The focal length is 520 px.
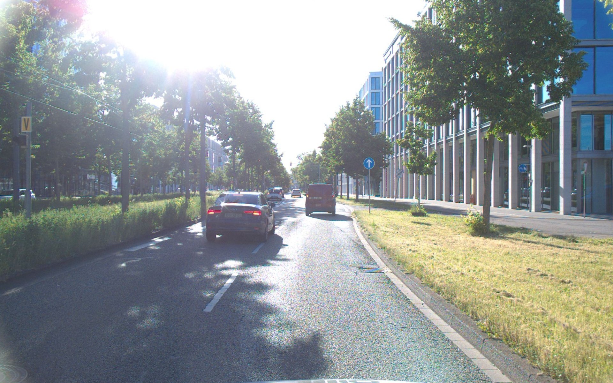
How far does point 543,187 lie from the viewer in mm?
40832

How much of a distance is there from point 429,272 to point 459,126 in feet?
168

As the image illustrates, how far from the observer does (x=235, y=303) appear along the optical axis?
22.7 feet

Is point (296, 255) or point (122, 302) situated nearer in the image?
point (122, 302)

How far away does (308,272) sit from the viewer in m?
9.59

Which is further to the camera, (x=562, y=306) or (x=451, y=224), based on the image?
(x=451, y=224)

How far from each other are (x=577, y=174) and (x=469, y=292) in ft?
109

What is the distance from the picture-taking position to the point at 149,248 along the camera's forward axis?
1262cm

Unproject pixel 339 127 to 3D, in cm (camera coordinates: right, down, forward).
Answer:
(307, -640, 5724)

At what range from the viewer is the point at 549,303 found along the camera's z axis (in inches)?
239

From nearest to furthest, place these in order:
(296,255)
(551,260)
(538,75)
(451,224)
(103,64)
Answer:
(551,260), (296,255), (103,64), (538,75), (451,224)

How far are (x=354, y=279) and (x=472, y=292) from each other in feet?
8.32

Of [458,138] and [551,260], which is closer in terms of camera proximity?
[551,260]

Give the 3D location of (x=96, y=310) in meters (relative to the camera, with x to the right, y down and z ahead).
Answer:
(-2.65, 1.43, 6.35)

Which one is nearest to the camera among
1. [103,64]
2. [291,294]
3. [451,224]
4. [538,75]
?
[291,294]

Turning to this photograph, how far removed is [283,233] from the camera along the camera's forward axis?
1748 cm

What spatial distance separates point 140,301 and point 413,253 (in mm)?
5917

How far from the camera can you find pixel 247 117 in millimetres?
47454

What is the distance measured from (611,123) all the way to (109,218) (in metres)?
34.1

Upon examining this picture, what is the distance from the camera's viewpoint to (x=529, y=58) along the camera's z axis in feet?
48.5

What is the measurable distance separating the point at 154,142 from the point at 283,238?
151 ft

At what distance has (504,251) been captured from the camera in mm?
11853

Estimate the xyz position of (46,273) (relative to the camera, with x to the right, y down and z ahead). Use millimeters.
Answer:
(-4401, 1343, 8572)
